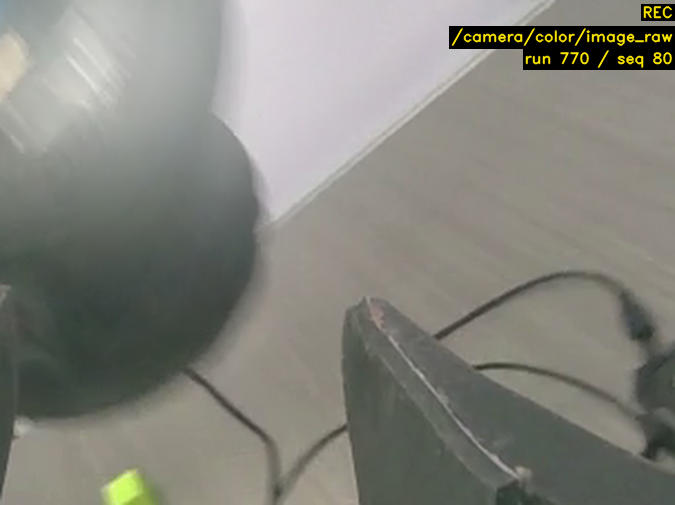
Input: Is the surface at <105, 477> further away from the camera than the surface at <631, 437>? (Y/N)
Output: Y
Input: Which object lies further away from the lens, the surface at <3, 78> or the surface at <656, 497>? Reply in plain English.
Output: the surface at <3, 78>
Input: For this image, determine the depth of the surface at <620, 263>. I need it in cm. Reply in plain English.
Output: Estimated at 63.9 centimetres.
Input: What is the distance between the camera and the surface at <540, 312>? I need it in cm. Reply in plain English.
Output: 63.9 centimetres, roughly.
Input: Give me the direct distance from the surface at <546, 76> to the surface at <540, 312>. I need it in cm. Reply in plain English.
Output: Estimated: 24.9 centimetres.
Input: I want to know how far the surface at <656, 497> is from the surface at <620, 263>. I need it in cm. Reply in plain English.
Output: About 58.3 centimetres.
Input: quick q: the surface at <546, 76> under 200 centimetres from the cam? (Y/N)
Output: Y
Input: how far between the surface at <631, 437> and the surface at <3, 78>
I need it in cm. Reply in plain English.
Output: approx 46.5 centimetres
